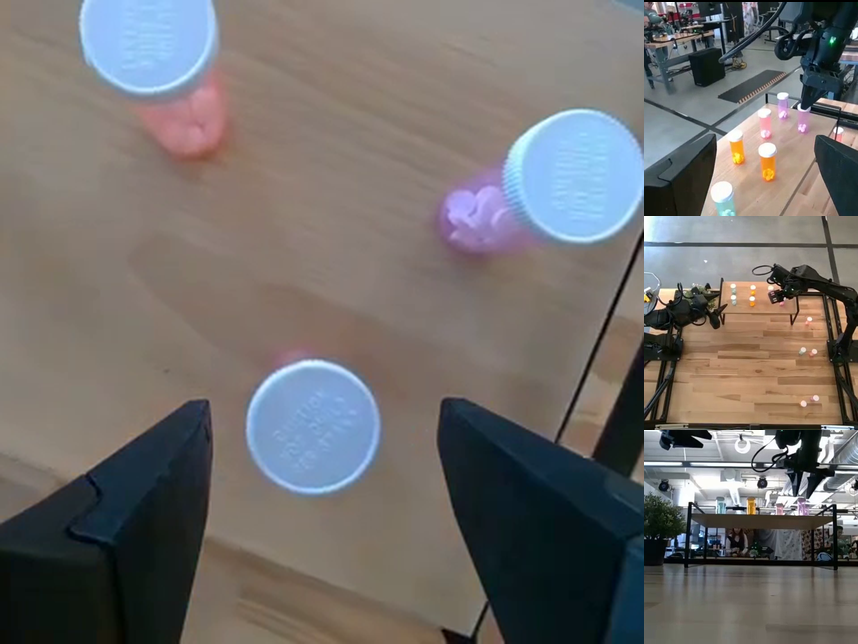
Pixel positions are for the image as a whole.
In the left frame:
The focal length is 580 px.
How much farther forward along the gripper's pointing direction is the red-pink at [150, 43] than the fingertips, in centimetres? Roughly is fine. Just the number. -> 3
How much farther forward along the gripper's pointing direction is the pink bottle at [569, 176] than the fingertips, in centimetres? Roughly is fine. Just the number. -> 2
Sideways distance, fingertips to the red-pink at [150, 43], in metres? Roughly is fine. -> 0.04 to the left
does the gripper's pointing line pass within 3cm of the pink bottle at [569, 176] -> No
